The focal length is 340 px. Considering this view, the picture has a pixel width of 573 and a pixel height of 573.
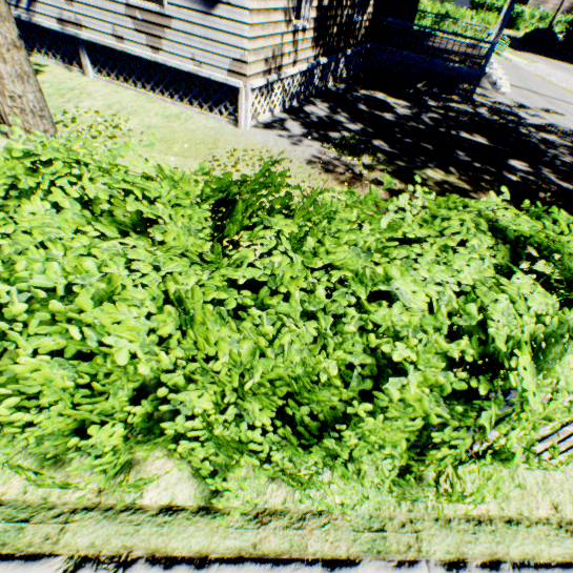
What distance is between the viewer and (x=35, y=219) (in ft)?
6.09

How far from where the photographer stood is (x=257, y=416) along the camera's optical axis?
217cm

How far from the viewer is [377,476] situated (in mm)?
2165

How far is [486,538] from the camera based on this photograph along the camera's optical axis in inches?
109

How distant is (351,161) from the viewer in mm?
7861

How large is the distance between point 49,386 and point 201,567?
1.77 m

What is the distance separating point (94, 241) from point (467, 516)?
362 cm

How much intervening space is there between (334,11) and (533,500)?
1259cm

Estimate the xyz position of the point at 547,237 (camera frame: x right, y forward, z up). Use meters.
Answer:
(1.87, 2.30, 0.36)

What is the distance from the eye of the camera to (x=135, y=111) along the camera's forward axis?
325 inches

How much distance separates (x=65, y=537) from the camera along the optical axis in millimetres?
2536

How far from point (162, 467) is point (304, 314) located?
7.00ft

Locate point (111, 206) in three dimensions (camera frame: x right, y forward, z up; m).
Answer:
(-1.09, 2.16, 0.51)

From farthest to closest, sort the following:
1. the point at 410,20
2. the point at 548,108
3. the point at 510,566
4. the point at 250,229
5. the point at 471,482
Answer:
the point at 410,20, the point at 548,108, the point at 471,482, the point at 510,566, the point at 250,229

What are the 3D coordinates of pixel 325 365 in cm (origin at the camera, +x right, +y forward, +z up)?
(20, 170, -39)

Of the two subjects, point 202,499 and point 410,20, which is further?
point 410,20

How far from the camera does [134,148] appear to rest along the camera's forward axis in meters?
2.23

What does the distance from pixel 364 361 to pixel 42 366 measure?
147 cm

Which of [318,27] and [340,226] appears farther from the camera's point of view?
[318,27]

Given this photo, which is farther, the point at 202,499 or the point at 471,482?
the point at 471,482

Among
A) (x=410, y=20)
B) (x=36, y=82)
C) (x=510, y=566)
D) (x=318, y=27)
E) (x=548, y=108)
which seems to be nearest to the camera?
(x=510, y=566)

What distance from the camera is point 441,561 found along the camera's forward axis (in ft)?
8.67

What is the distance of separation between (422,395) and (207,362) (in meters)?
2.33
